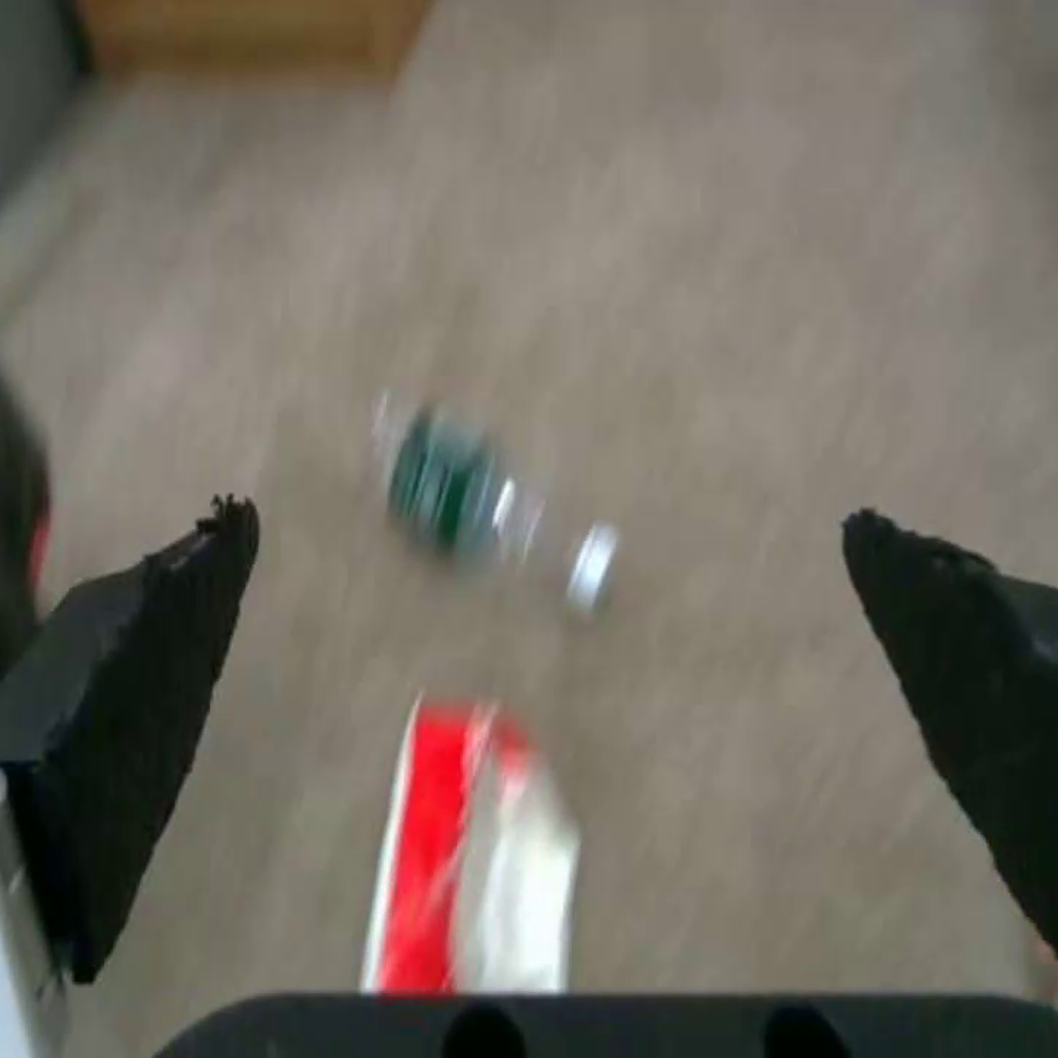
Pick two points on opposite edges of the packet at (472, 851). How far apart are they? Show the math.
Actual size ≈ 10.1 cm
Endpoints: (383, 844), (578, 860)
Apparent size = √((578 − 383)² + (860 − 844)²) = 196 px
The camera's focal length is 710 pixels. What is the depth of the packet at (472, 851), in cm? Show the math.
Depth = focal length × actual size ÷ apparent size = 710 × 10.1 ÷ 196 = 36.6 cm
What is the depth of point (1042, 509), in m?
0.451
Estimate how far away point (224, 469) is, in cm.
53.9
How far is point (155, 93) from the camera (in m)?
0.876
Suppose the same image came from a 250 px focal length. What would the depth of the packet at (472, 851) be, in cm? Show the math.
Depth = focal length × actual size ÷ apparent size = 250 × 10.1 ÷ 196 = 12.9 cm
